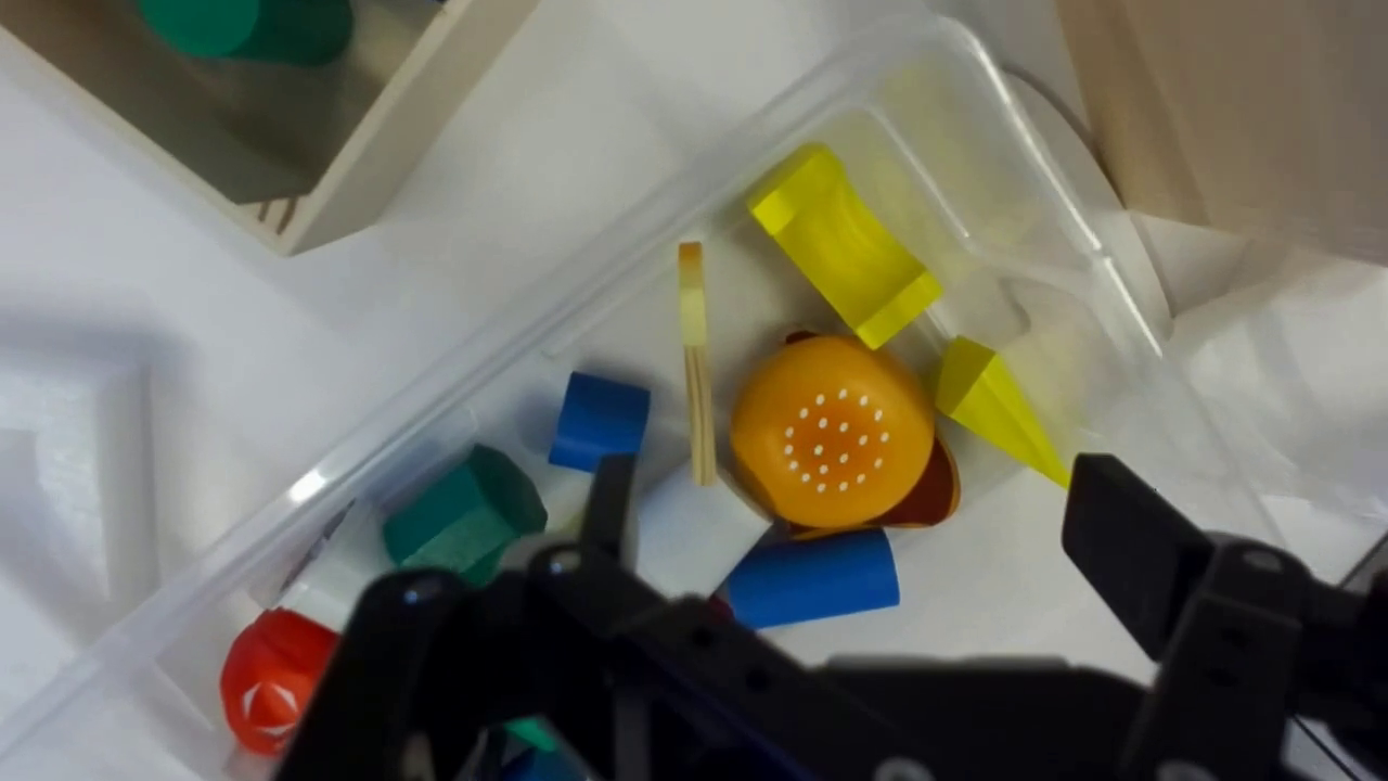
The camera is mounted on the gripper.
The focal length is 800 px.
The yellow curved block seen at (x=870, y=278) — real length, in cm? Answer: ~6.3 cm
How wide should I open the fingers to get around the yellow curved block seen at (x=870, y=278), in cm? Answer: ~2.9 cm
Need depth of the blue block seen at (x=604, y=413) from the camera. Report lengths in cm. Answer: ~26.9 cm
What distance is the pale wooden box from the camera at, in cm? Answer: ~25.8 cm
